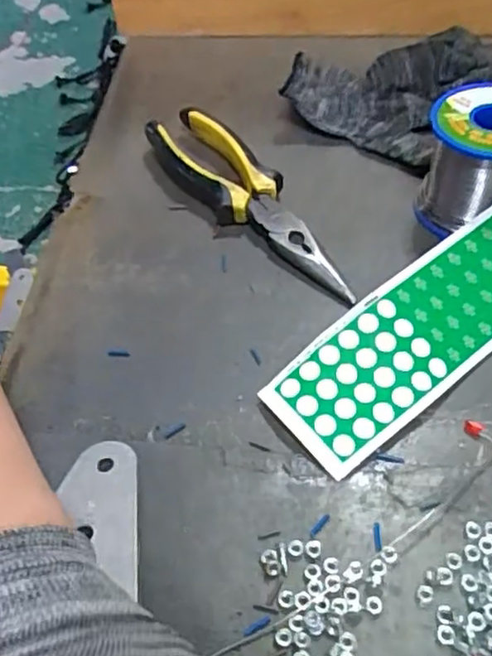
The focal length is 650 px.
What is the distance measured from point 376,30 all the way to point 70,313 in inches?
13.90

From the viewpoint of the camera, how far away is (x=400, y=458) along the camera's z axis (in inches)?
11.96

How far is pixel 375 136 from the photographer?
450mm

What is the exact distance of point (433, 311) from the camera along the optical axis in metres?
0.339

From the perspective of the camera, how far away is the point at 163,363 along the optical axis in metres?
0.351

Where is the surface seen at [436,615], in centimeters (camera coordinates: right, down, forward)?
(7.7, 11.8, 25.6)

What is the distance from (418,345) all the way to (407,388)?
24 millimetres

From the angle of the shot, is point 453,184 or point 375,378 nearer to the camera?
point 375,378

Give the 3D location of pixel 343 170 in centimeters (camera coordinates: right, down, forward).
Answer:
(6.5, -10.3, 44.3)

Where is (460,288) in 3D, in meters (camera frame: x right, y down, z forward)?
(0.114, -0.019, 0.348)

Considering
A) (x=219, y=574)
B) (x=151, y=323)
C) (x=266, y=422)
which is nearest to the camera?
(x=219, y=574)

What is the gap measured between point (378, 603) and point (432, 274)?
17.3 cm

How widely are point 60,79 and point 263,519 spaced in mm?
2146

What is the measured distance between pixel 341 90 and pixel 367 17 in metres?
0.101

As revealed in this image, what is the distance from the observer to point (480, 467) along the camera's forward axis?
29.8 centimetres

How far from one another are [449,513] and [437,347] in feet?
0.282

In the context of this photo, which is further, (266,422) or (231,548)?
(266,422)

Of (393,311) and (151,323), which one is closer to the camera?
(393,311)

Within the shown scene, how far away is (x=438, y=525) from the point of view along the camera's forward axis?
0.282 meters

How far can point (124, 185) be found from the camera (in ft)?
1.470

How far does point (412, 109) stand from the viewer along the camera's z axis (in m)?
0.454

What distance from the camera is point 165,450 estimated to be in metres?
0.315

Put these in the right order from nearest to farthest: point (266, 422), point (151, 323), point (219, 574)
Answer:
point (219, 574) < point (266, 422) < point (151, 323)
